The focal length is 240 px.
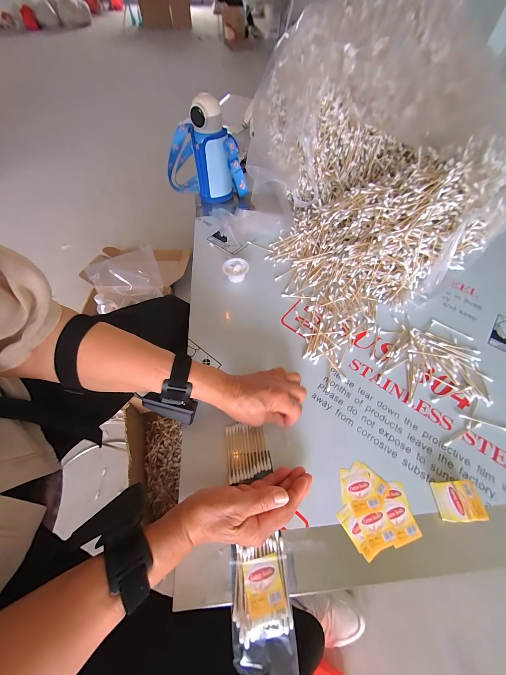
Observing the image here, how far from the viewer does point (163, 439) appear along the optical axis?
726mm

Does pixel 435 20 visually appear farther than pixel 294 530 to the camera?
Yes

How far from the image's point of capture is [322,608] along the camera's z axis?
0.51 metres

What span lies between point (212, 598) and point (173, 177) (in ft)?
2.94

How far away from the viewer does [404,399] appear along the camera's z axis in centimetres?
38.5

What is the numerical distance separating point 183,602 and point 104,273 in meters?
1.04

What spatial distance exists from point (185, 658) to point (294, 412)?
264 mm

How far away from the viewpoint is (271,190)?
0.64m

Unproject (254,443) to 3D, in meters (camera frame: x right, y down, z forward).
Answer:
(0.002, 0.153, 0.348)

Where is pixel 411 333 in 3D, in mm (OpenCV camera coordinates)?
(286, -7, 437)

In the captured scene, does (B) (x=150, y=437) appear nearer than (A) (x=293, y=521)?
No

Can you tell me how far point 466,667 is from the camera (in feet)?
1.75

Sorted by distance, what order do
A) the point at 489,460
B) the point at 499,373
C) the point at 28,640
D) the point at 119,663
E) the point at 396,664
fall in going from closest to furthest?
the point at 28,640 < the point at 119,663 < the point at 489,460 < the point at 499,373 < the point at 396,664

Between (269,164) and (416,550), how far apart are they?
74.0 centimetres

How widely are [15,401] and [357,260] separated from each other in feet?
1.84

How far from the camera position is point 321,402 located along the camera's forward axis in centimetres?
38.3

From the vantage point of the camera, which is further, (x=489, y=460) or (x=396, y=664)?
(x=396, y=664)

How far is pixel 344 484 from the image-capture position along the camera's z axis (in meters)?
0.32

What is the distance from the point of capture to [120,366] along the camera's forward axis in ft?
0.90

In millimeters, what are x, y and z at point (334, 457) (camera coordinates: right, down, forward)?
(115, 169, 340)

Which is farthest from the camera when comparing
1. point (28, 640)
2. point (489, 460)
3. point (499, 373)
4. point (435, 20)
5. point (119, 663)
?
point (435, 20)

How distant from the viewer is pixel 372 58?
46.5 cm

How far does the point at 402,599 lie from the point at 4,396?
920mm
